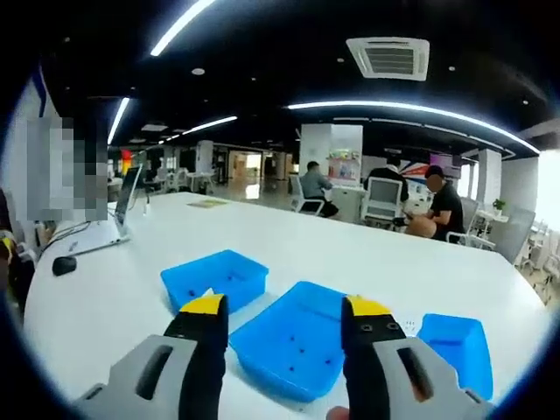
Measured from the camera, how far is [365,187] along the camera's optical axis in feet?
7.469

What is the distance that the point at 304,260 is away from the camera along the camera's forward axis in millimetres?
473

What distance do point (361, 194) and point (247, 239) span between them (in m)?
2.659

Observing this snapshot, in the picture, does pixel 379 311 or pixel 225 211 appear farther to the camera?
pixel 225 211

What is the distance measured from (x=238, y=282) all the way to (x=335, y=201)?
9.186 feet

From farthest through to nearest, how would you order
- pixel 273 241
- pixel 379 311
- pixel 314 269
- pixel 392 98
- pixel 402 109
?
pixel 402 109
pixel 392 98
pixel 273 241
pixel 314 269
pixel 379 311

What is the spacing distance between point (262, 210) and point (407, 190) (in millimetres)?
1993

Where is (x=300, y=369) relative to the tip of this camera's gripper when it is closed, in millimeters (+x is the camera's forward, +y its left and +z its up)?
(37, -9, -139)

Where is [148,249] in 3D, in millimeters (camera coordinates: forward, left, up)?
(430, 400, -113)

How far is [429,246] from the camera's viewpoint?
21.76 inches

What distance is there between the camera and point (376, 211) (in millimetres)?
2173

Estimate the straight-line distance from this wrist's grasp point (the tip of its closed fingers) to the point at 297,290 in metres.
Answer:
0.162

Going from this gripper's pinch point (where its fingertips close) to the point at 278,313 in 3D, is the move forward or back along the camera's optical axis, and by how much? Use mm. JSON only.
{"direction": "forward", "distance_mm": 105}

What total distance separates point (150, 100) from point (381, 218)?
4995 millimetres

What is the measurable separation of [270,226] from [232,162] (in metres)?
4.112

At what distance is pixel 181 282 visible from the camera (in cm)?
28.6

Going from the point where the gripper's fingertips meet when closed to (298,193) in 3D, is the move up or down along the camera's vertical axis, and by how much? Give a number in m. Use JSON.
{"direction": "up", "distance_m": 0.314}

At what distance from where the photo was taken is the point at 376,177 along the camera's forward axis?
2123 mm

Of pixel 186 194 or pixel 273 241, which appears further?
pixel 186 194

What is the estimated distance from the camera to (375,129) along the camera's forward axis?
4.303m

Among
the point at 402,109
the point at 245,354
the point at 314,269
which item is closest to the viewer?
the point at 245,354

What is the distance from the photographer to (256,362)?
0.140 metres

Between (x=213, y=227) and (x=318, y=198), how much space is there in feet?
7.143

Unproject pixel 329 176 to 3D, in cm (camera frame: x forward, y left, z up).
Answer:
(378.8, -95.7, 74.3)

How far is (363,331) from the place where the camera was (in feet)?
0.215

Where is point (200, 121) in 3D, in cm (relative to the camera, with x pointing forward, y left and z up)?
(431.0, 230.0, 249.6)

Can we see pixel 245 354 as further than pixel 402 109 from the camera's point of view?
No
